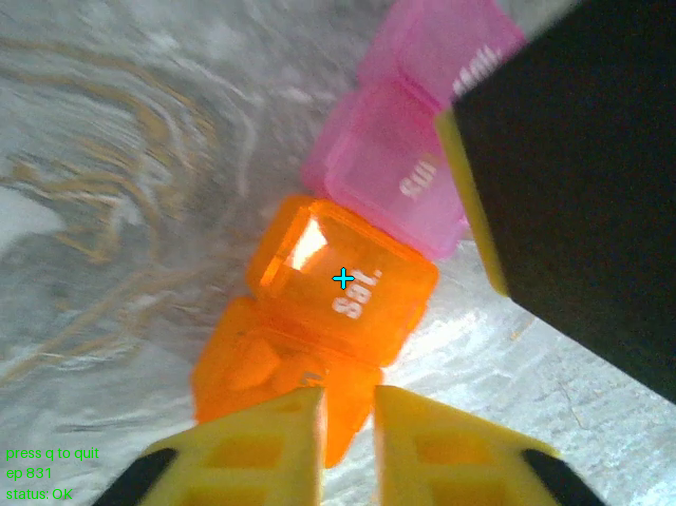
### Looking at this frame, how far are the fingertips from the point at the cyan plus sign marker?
1.2 inches.

